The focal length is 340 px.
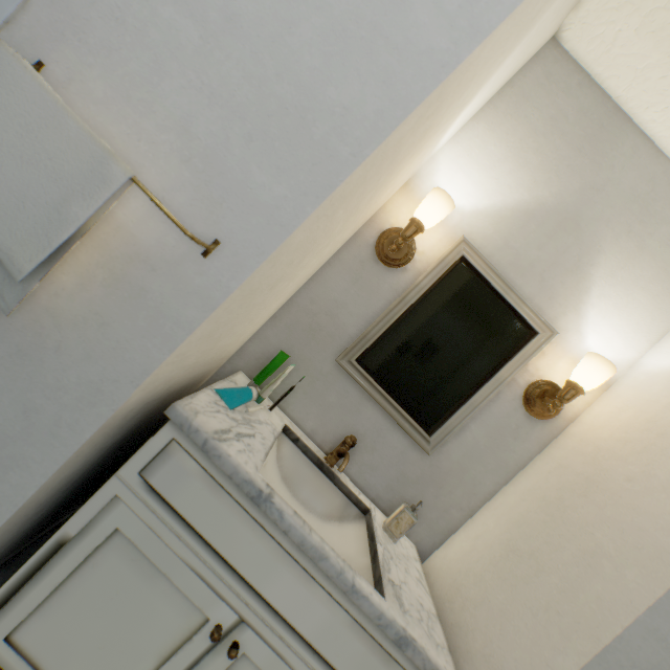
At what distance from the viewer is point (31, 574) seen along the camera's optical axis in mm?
782

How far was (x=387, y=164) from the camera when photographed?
837 millimetres

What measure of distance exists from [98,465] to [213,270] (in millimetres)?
737

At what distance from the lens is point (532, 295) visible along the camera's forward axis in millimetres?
1234

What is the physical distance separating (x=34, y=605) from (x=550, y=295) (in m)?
1.75

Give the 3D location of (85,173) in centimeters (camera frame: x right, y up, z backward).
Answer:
(-43, 28, -58)

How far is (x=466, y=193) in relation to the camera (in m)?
1.22

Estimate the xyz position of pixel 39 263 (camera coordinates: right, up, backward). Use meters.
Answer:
(-0.51, 0.12, -0.58)

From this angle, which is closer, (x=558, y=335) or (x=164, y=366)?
(x=164, y=366)

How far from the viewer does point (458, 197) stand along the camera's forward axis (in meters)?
1.23

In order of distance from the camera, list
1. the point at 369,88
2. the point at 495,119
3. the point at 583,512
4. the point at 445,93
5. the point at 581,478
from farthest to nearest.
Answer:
the point at 495,119, the point at 581,478, the point at 583,512, the point at 445,93, the point at 369,88

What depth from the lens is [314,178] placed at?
2.22ft

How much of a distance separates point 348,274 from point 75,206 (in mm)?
826

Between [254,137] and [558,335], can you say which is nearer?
[254,137]

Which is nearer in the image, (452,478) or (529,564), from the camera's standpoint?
(529,564)

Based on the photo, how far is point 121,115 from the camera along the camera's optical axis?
0.68 metres

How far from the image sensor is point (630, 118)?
3.96 feet

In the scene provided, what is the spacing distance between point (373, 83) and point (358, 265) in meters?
0.62

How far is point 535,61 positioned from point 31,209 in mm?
1592

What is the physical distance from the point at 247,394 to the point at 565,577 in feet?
3.22

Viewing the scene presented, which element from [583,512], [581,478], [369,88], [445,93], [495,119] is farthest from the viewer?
[495,119]

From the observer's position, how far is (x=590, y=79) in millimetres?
1204

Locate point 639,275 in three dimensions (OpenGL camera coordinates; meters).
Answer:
(1.11, 0.22, -1.23)
